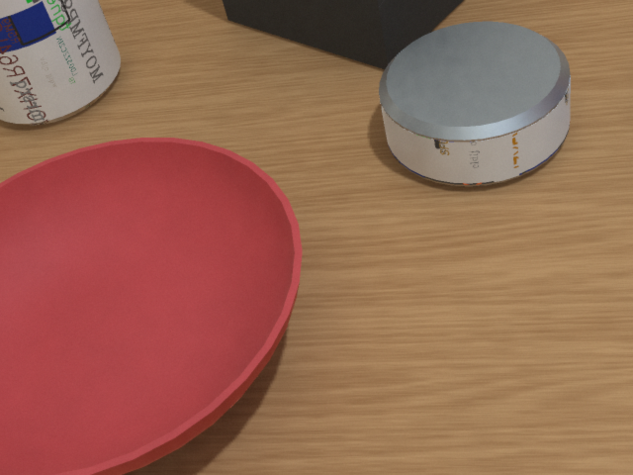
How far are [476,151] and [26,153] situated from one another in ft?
0.816

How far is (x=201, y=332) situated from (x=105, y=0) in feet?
1.000

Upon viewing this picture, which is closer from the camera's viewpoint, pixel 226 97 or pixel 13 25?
pixel 13 25

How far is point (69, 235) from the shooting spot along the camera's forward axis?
433mm

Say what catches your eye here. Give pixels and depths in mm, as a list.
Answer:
- bowl [88, 312]: 411 mm
- can [476, 103]: 410 mm

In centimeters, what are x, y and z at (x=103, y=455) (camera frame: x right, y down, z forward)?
(-8.0, 8.1, 34.9)

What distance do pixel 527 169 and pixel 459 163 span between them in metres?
0.031

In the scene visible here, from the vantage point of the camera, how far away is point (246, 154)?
18.57 inches

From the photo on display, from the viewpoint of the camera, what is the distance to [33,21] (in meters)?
0.476

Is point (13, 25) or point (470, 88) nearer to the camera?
point (470, 88)

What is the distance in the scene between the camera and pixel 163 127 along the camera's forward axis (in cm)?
50.1

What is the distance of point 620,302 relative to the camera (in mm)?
367

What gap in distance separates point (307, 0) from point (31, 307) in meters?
0.215

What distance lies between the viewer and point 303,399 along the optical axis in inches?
14.28

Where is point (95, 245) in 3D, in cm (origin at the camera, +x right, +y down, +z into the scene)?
(-10.2, 0.4, 43.2)

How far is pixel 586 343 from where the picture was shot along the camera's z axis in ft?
1.170

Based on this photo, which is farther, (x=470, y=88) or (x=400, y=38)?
(x=400, y=38)

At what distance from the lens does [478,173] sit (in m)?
0.414
